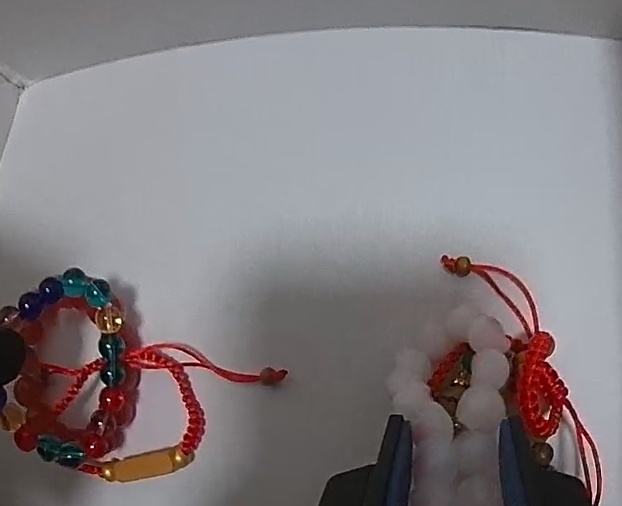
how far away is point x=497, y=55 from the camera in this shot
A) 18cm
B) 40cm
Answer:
A
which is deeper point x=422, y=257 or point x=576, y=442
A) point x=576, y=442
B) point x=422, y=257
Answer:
B
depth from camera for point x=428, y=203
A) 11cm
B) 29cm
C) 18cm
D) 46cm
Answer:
C
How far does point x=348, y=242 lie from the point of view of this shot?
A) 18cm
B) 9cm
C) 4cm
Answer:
A
